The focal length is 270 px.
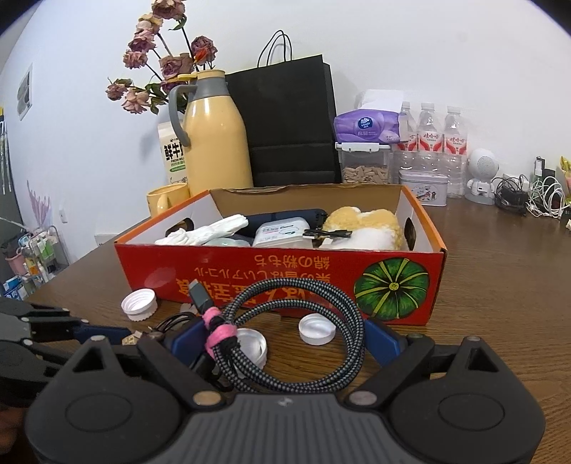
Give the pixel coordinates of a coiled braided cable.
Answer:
[296,336]

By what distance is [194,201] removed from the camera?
403 millimetres

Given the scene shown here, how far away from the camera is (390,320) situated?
0.205 m

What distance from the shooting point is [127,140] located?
81.5 cm

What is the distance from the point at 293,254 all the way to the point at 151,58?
3.008 ft

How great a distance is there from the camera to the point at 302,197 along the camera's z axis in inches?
16.14

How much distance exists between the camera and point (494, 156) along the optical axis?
447 mm

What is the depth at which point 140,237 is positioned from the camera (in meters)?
0.293

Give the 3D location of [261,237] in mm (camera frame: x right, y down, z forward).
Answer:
(-26, -21, 278)

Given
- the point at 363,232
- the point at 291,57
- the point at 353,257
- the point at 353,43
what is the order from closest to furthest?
1. the point at 353,257
2. the point at 363,232
3. the point at 353,43
4. the point at 291,57

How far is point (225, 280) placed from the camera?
0.752ft

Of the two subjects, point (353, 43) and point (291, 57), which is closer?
point (353, 43)

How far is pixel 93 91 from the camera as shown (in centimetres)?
75.1

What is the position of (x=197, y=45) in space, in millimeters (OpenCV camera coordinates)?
(-196, -469, 422)

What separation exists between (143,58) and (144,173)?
1.525 ft

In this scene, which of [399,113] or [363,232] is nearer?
[363,232]

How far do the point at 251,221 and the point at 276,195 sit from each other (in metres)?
0.101

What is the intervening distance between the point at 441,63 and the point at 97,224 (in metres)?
1.526
